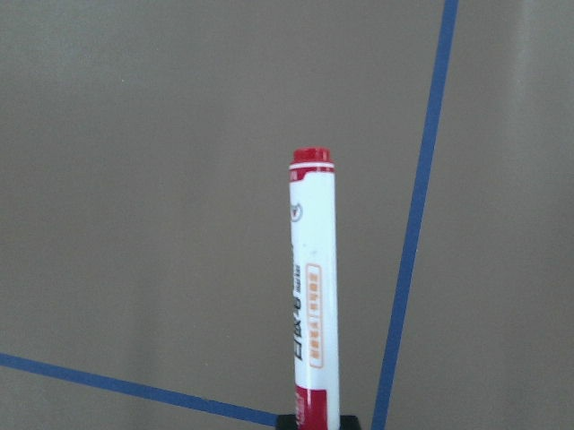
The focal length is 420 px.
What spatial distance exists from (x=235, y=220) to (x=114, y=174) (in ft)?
0.345

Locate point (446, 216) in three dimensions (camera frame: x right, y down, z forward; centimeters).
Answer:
(11.9, 0.0, 31.1)

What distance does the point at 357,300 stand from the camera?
1.034 ft

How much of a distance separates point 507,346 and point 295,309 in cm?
25.0

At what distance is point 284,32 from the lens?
32.4 centimetres

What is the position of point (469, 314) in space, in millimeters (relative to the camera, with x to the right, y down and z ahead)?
(135, 73, 308)

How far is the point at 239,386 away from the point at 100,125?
0.234 metres

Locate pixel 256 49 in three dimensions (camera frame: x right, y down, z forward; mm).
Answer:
(-24, -131, 326)

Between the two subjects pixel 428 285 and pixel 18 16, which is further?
pixel 18 16

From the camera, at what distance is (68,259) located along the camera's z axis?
0.335 m

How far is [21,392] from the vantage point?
33.6cm

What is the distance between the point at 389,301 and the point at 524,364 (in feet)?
0.349

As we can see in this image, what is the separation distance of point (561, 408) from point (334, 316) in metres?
0.279

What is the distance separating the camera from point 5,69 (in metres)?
0.343

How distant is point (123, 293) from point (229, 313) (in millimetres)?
87

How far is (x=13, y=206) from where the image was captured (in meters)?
0.340

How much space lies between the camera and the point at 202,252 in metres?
0.326

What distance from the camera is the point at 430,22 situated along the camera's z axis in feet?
1.035

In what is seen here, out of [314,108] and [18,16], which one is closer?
[314,108]

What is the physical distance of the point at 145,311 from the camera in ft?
1.079

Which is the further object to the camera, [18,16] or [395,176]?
[18,16]
